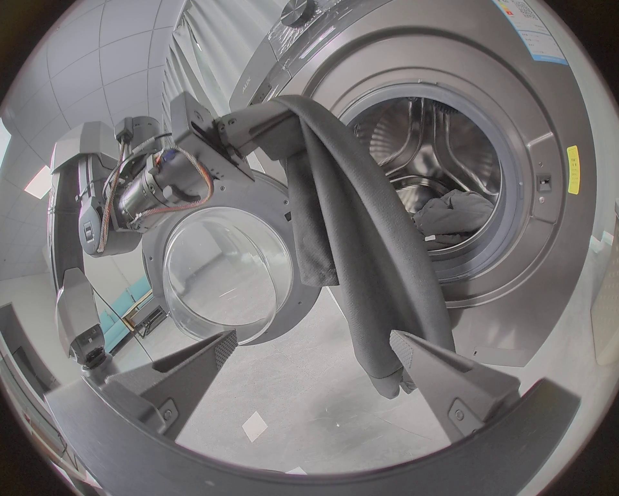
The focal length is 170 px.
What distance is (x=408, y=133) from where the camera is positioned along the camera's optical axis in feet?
1.17

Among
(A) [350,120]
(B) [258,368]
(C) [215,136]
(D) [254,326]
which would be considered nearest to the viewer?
(C) [215,136]

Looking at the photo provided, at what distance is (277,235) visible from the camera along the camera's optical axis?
34.2 cm

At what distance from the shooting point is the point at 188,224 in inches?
11.57

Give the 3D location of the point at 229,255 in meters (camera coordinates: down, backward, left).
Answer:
(0.017, -0.334, 0.170)

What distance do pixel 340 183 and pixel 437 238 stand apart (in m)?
0.29

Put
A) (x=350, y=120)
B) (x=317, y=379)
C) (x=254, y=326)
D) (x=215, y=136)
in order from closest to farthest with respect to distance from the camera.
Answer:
1. (x=215, y=136)
2. (x=350, y=120)
3. (x=254, y=326)
4. (x=317, y=379)

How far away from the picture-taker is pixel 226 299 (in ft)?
1.20

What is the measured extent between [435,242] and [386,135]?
1.116ft

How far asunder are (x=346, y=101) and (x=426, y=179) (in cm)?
35.1

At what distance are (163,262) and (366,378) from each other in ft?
2.07

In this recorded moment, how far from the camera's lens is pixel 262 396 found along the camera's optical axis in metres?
0.48

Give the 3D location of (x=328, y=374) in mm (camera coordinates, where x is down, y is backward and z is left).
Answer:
(428, -478, -63)

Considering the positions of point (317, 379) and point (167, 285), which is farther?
point (317, 379)

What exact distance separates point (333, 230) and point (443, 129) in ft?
1.47

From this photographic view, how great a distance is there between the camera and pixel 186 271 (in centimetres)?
32.3

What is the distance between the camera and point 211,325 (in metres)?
0.37

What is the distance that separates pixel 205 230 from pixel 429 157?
572mm

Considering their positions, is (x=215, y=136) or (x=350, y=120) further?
(x=350, y=120)

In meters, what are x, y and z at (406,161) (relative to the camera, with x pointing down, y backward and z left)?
(-0.247, -0.410, -0.279)

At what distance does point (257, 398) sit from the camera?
1.575 ft

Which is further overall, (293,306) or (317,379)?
(317,379)

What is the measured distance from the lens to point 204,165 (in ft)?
0.36
